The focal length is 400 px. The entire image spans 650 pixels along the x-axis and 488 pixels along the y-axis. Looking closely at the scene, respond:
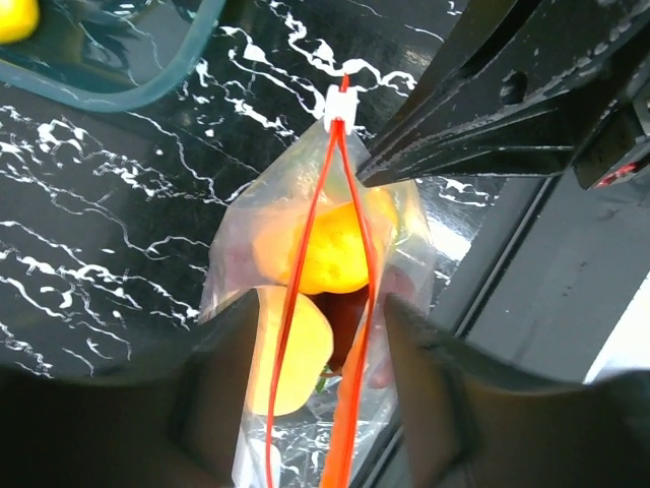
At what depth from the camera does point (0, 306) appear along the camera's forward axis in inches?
14.40

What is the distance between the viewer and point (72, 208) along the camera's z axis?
1.175 ft

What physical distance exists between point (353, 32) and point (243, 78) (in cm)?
10.6

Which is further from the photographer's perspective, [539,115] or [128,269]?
[128,269]

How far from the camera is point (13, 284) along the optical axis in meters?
0.364

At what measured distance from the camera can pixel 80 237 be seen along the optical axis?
36.1cm

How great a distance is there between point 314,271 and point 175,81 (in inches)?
6.63

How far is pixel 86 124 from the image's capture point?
0.351 m

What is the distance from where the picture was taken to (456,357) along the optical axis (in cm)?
8.0

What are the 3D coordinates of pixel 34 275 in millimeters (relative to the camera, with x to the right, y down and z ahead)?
(-271, 25, 363)

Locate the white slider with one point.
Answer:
(340, 105)

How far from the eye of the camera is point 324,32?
1.134 ft

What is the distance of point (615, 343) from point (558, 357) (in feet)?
0.186

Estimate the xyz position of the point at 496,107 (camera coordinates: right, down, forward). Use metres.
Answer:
(0.047, -0.039, 0.108)

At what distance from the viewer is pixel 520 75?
101mm

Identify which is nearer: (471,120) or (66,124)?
(471,120)

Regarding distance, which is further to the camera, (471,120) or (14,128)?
(14,128)

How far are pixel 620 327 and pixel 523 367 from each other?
0.098 meters
